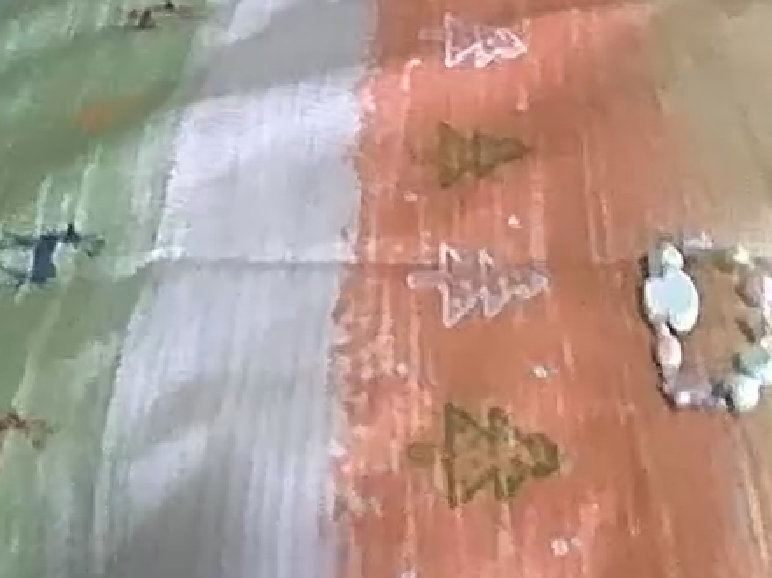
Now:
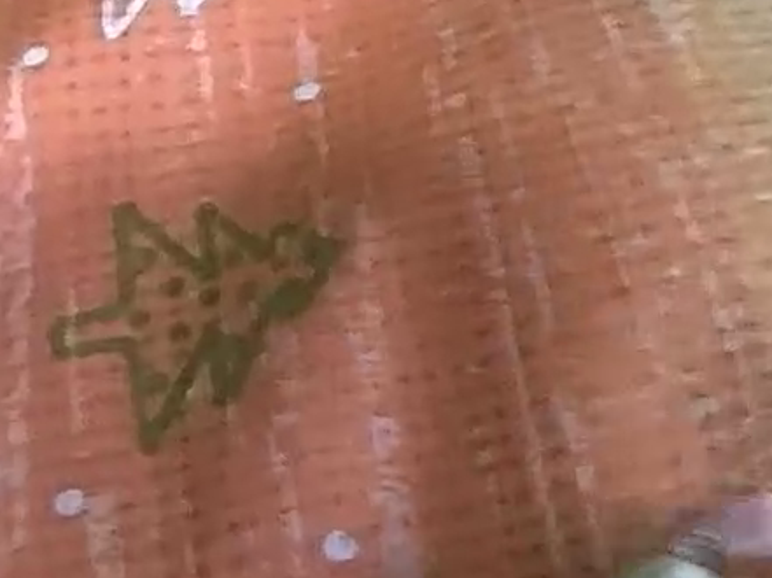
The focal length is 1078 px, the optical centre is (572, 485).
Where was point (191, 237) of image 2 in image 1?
[474, 137]
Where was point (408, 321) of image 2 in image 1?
[553, 175]
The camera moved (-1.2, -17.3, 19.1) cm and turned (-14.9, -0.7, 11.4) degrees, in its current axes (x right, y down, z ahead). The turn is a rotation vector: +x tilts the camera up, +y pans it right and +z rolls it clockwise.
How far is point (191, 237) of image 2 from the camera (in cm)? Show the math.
Same point in image 1: (474, 137)
Lens distortion: too large to triangulate
Depth by eye ≈ 13.8 cm
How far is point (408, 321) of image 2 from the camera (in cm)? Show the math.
Same point in image 1: (553, 175)
Lens distortion: too large to triangulate
Depth by eye ≈ 13.2 cm
